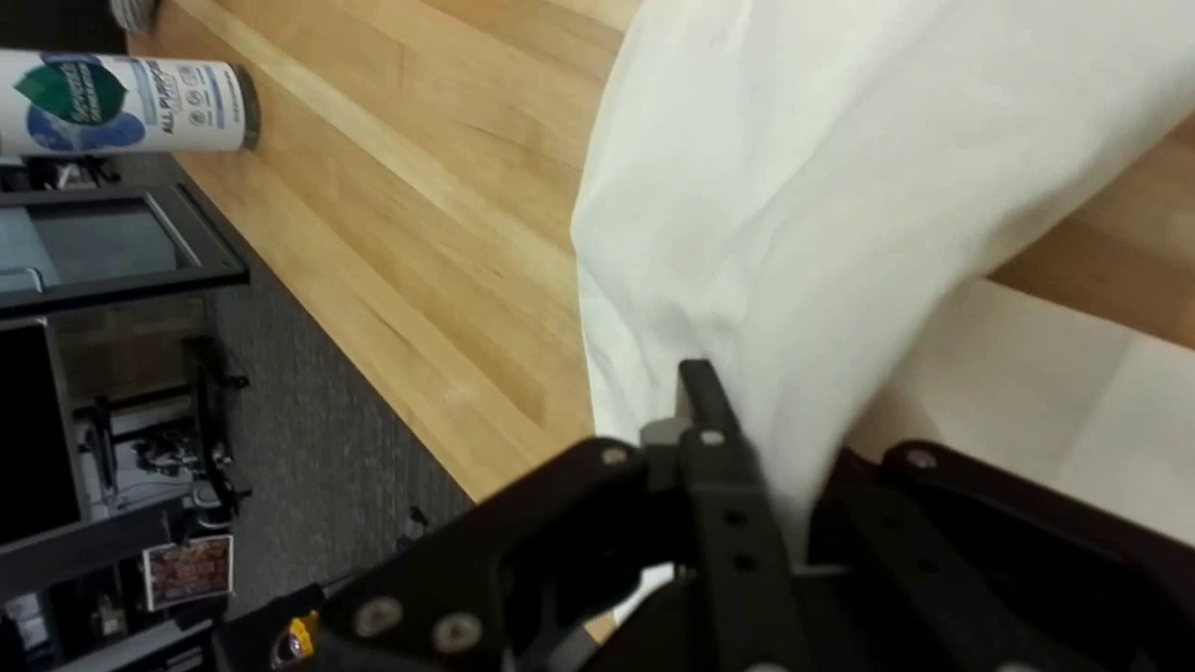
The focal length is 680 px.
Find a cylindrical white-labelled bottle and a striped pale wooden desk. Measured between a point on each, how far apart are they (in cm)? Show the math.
Cylindrical white-labelled bottle: pixel (177, 105), depth ≈ 52.3 cm
Striped pale wooden desk: pixel (448, 188), depth ≈ 40.9 cm
Difference in the image plane ≈ 24.8 cm
Depth difference = 52.3 − 40.9 = 11.4 cm
Total distance = √(difference in the image plane² + depth difference²) = √(24.8² + 11.4²) = 27.3 cm
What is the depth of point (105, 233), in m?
3.285
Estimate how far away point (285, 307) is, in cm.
305.4
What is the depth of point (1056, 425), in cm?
19.5
